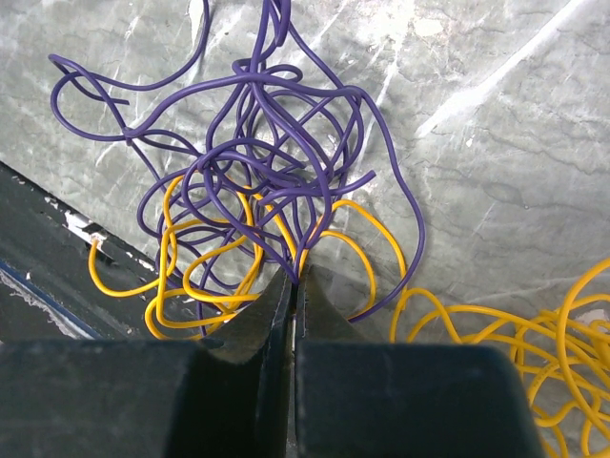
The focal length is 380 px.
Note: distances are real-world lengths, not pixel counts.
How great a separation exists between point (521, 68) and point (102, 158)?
17.9 centimetres

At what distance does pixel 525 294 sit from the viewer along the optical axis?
0.402ft

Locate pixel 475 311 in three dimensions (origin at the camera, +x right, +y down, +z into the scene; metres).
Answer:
(0.056, 0.029, 0.129)

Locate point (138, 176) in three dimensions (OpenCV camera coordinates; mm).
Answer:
(-81, -23, 175)

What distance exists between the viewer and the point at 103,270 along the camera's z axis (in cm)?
19.9

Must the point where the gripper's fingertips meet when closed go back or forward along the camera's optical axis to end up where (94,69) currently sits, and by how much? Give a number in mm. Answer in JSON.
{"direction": "forward", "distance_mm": 21}

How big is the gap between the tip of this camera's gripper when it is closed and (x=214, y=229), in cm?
4.2

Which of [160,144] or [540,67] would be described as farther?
[160,144]

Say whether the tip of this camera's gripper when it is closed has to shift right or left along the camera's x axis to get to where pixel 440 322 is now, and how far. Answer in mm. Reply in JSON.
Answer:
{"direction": "right", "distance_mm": 52}

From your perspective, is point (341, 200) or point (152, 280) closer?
point (341, 200)

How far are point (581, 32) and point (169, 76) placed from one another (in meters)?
0.144

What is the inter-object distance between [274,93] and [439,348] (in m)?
0.122

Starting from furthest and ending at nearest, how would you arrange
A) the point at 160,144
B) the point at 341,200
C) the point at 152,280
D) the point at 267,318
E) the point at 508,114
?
the point at 152,280, the point at 160,144, the point at 341,200, the point at 508,114, the point at 267,318

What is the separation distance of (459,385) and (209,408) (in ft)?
0.082

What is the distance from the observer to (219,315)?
0.567 feet

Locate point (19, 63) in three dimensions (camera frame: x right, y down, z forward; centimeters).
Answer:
(-14.8, -8.3, 18.8)

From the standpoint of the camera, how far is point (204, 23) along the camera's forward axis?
0.471 ft

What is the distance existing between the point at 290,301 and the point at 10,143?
0.658ft

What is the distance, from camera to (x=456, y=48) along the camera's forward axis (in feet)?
0.374

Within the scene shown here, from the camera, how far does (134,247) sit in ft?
0.614

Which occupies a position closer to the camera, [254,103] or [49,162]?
[254,103]

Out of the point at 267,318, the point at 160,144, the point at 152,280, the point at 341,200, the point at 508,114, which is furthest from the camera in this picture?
the point at 152,280

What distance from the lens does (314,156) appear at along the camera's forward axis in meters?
0.112

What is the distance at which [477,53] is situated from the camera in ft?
0.368

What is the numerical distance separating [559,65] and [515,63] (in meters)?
0.011

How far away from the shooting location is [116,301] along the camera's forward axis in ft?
0.653

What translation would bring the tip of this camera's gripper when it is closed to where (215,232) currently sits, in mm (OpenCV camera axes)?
(-36, -16, 13)
